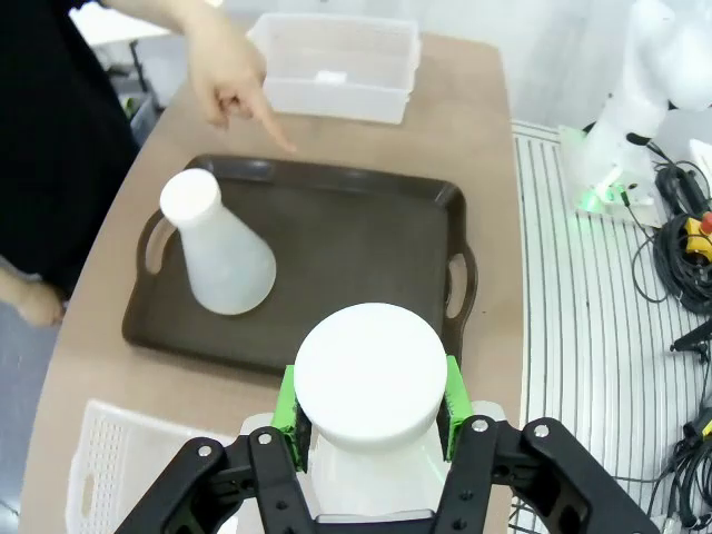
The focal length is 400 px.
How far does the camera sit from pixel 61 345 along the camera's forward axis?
0.427 m

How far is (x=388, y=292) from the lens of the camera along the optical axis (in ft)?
1.545

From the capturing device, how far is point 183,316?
0.448 metres

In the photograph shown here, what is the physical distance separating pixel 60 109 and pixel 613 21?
156.4 cm

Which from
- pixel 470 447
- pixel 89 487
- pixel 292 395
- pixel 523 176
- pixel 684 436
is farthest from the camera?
pixel 523 176

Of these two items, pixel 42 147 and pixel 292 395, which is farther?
pixel 42 147

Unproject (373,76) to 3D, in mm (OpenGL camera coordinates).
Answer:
(31, 340, -644)

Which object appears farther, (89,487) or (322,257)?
(322,257)

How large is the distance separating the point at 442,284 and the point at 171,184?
12.61 inches

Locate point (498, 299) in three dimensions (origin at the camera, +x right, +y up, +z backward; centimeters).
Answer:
(17.7, -3.4, -47.6)

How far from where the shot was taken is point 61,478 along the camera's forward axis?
13.86 inches

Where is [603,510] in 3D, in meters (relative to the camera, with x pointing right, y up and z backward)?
(0.053, -0.051, -0.064)

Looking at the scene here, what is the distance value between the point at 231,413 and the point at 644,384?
2.185 ft

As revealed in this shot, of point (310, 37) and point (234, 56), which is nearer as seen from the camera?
point (234, 56)

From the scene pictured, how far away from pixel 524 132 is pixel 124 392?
90.2 cm

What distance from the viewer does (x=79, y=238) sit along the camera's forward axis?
1.760ft

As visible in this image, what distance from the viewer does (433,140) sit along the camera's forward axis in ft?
1.911

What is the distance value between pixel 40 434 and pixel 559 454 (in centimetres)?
55.9

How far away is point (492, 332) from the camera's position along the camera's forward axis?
1.497 ft

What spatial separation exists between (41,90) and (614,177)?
100.5cm

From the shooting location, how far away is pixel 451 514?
0.072 metres

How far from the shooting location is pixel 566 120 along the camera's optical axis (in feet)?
4.806

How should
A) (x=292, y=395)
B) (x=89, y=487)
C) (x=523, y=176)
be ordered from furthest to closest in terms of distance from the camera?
(x=523, y=176)
(x=89, y=487)
(x=292, y=395)
